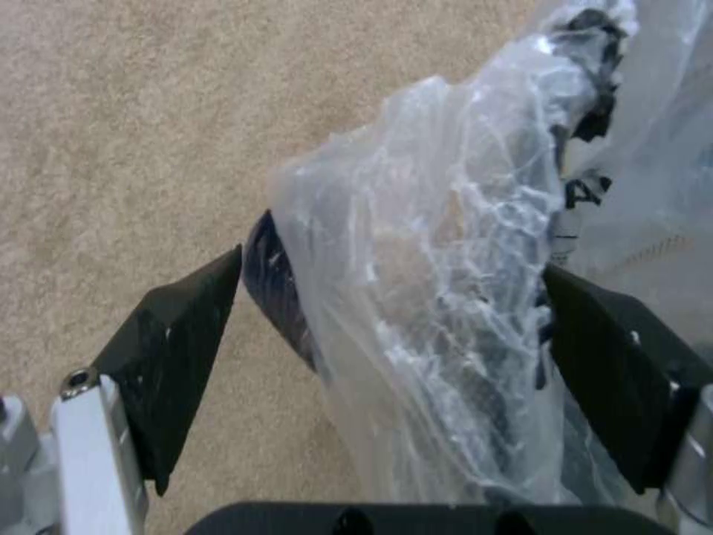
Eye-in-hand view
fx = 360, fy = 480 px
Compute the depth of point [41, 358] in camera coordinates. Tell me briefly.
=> Along the camera's viewing axis, point [41, 358] is 11.9 inches out.
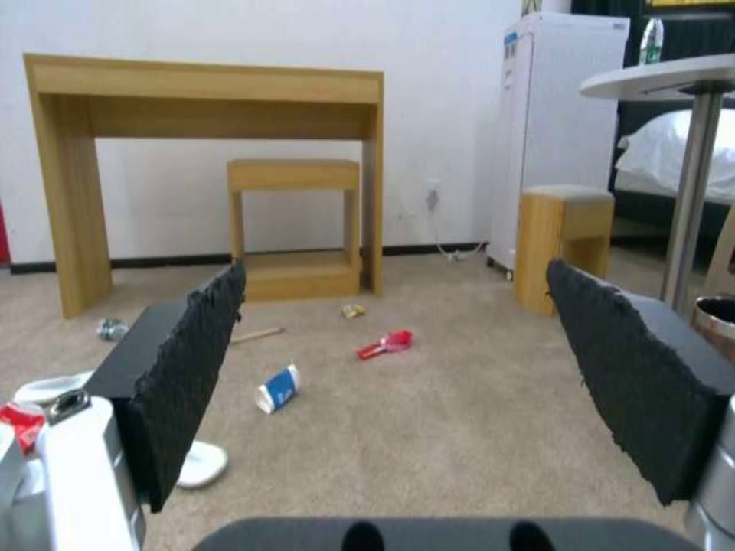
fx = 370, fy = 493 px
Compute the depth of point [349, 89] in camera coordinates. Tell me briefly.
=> Along the camera's viewing axis, point [349, 89] is 63.7 inches out.
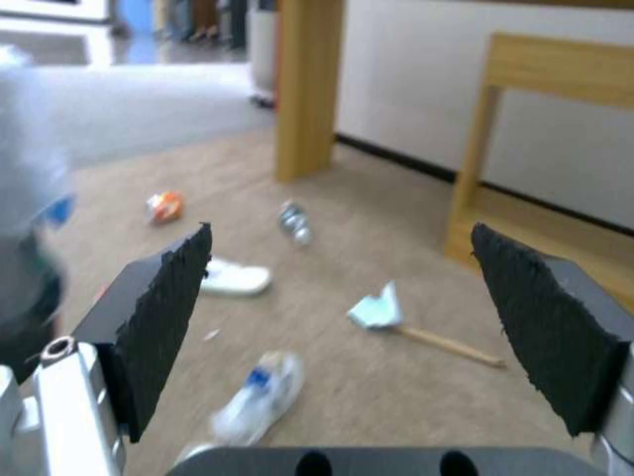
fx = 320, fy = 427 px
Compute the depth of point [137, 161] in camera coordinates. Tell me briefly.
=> Along the camera's viewing axis, point [137, 161] is 53.0 inches out.
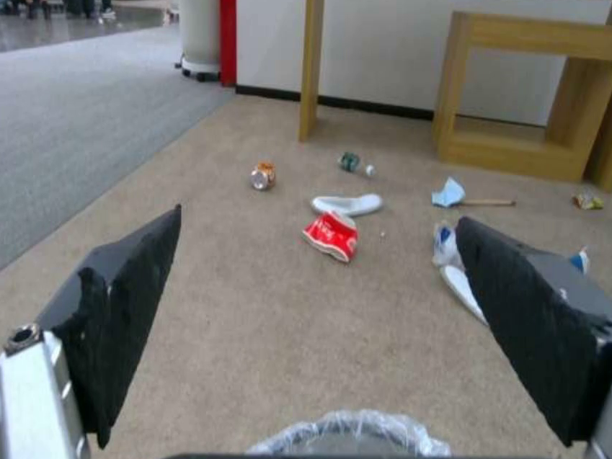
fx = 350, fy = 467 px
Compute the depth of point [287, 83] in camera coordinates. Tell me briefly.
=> Along the camera's viewing axis, point [287, 83] is 89.0 inches out.
